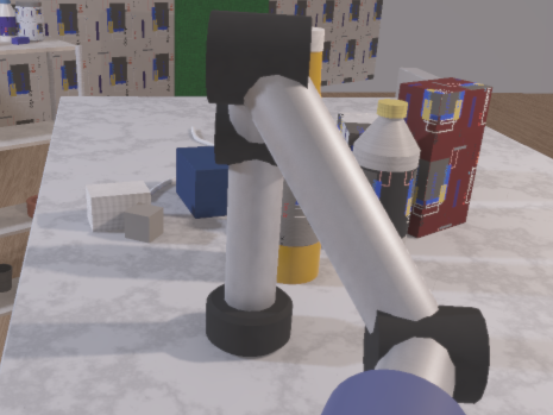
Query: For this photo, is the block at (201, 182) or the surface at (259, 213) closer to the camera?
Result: The closer one is the surface at (259, 213).
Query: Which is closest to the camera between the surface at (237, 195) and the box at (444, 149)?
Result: Closer: the surface at (237, 195)
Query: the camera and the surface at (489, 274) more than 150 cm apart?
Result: Nope.
